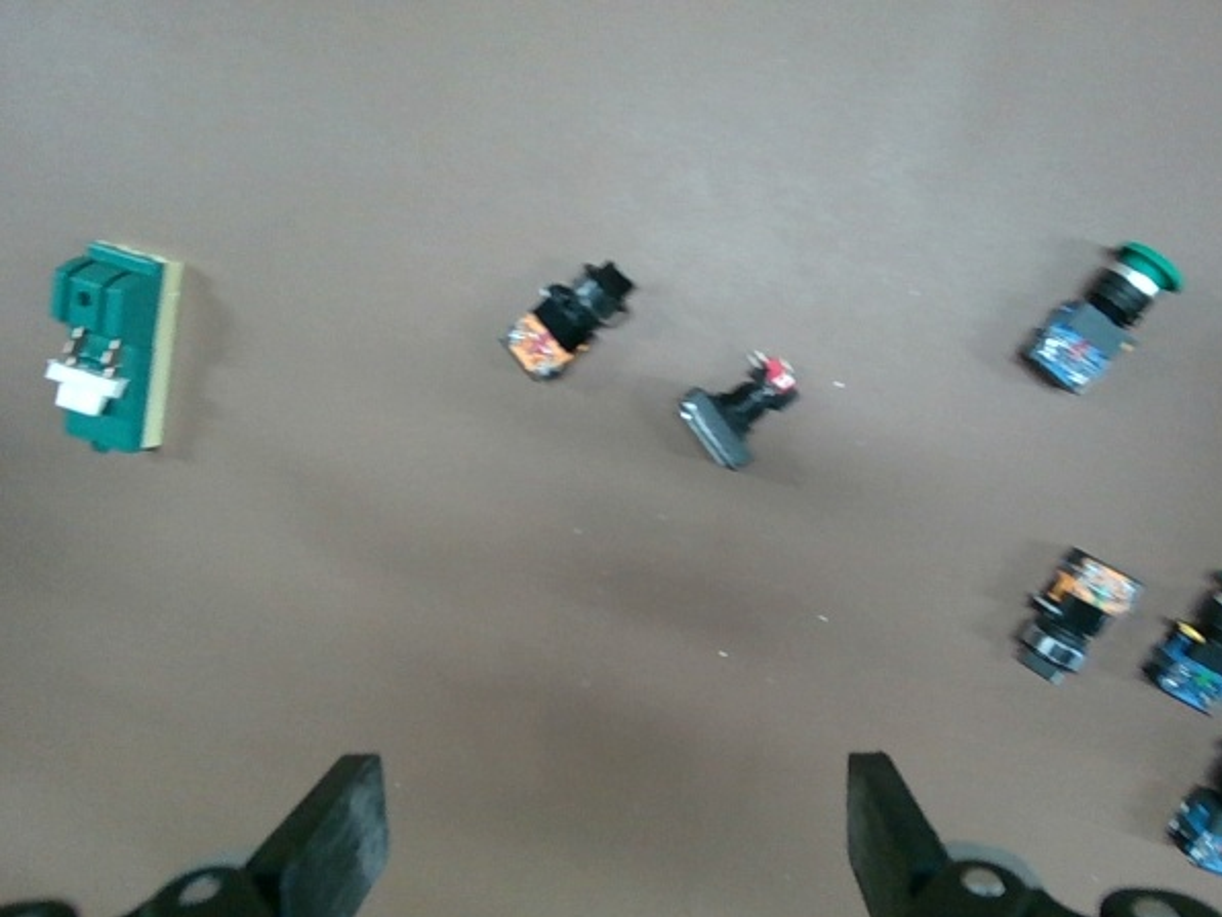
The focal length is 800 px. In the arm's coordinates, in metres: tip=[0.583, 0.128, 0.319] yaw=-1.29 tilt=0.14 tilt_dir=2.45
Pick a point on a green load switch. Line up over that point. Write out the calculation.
Green load switch: at (115, 296)
Going straight down, the gripper lands at: (700, 488)
Gap right in the picture ≈ -0.328 m
Gap up in the picture ≈ 0.121 m
Picture right, in the arm's axes = (cos(yaw), sin(yaw)) = (cos(-1.29), sin(-1.29)) = (0.277, -0.961)
Picture up, in the arm's axes = (-sin(yaw), cos(yaw)) = (0.961, 0.277)
Move = gap right * picture right + gap up * picture up = -0.328 * (0.277, -0.961) + 0.121 * (0.961, 0.277) = (0.025, 0.349) m
Goal = tip + move = (0.583, 0.128) + (0.025, 0.349) = (0.608, 0.477) m
Length of the move = sqrt(0.025^2 + 0.349^2) = 0.350 m
Already lined up (within 0.02 m)? 0.350 >= 0.02, so no
